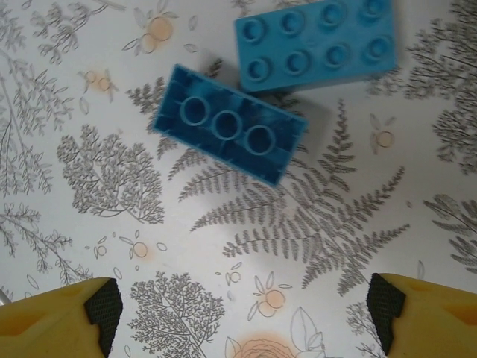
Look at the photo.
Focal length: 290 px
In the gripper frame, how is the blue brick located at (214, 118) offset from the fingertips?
1.2 cm to the left, 4.1 cm up, 5.8 cm forward
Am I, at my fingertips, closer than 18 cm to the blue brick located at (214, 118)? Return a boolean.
True
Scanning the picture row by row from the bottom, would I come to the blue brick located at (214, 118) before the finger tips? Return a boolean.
False
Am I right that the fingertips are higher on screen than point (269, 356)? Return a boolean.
True
